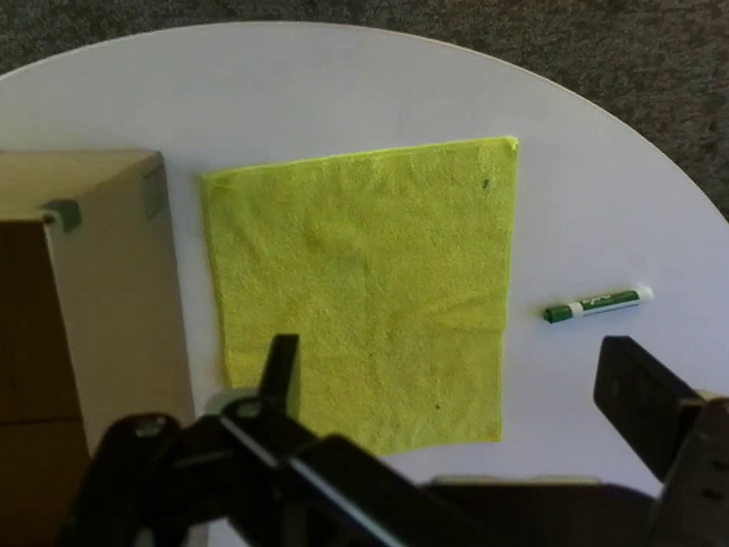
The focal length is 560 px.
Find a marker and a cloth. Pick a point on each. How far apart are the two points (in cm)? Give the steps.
Marker: pixel (598, 303), depth ≈ 61.8 cm
Cloth: pixel (367, 273), depth ≈ 58.8 cm
Gap in the image plane ≈ 26.0 cm
Depth gap = 61.8 − 58.8 = 3.0 cm
Distance = √(gap in the image plane² + depth gap²) = √(26.0² + 3.0²) = 26.2 cm
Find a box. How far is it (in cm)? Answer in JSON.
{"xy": [127, 303], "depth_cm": 40.3}
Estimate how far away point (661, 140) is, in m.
1.404
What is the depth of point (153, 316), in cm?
47.4
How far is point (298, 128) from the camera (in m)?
0.533
